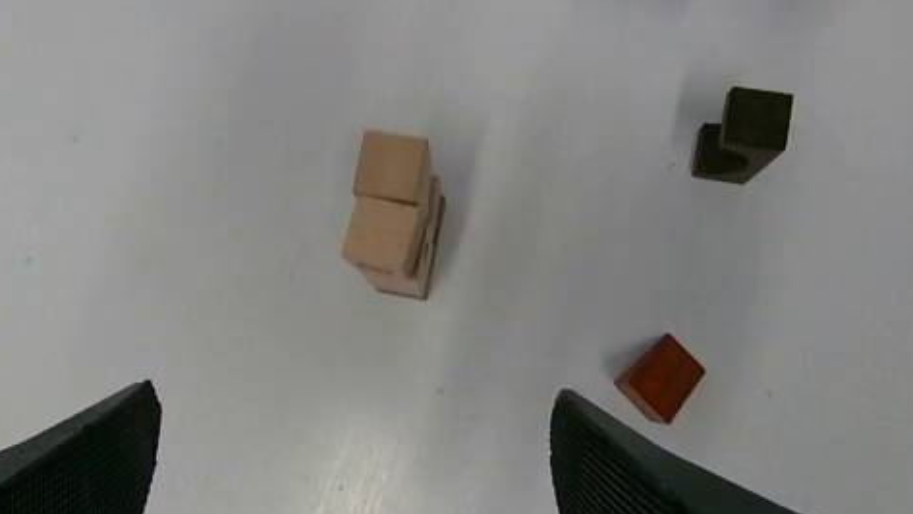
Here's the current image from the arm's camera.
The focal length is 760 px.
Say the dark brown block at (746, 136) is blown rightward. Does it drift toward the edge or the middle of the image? the edge
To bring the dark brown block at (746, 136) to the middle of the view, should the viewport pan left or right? right
